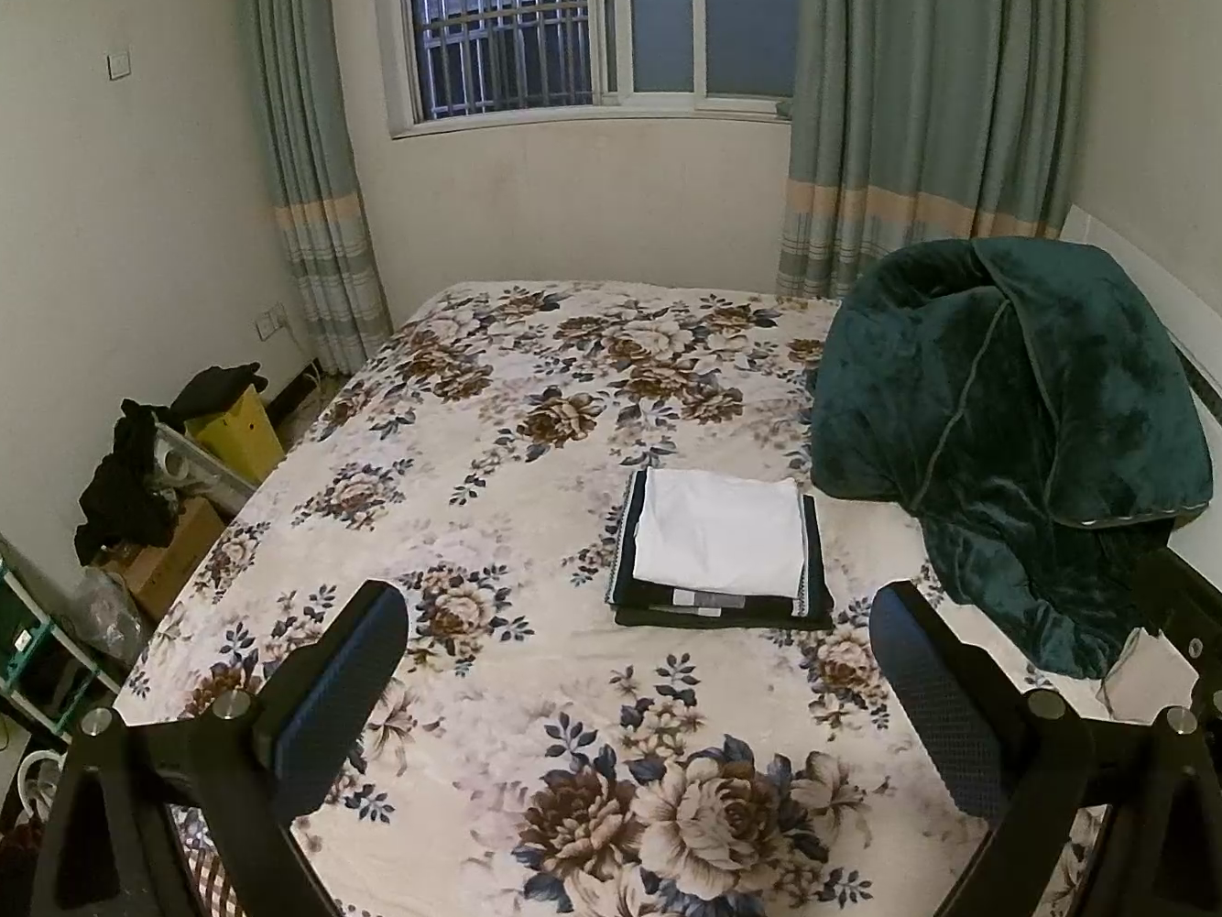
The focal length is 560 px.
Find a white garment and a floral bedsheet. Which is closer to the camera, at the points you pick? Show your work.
White garment: at (721, 534), depth ~ 74.0 cm
Floral bedsheet: at (563, 795), depth ~ 55.6 cm
Compare the depths: 55.6 < 74.0
Answer: floral bedsheet
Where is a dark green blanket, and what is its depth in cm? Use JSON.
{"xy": [1006, 389], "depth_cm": 83.4}
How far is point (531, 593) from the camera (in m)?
0.80
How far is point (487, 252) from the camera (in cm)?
184.1
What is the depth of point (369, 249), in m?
1.87
